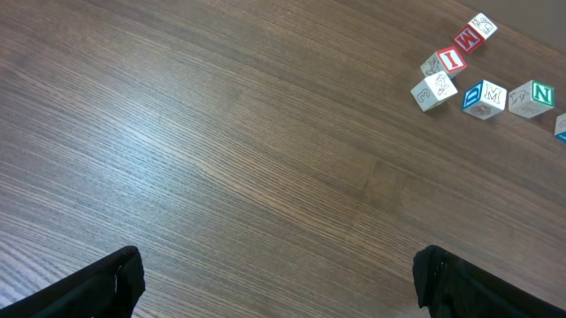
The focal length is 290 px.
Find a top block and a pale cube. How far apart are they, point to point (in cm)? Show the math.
Top block: pixel (480, 27), depth ≈ 35.0 cm
Pale cube: pixel (435, 89), depth ≈ 31.3 cm
Difference across the image ≈ 11.5 cm
Depth difference = 35.0 − 31.3 = 3.7 cm
Distance = √(difference across the image² + depth difference²) = √(11.5² + 3.7²) = 12.1 cm
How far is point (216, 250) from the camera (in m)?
0.26
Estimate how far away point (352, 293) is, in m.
0.26
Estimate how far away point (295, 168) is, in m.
0.29
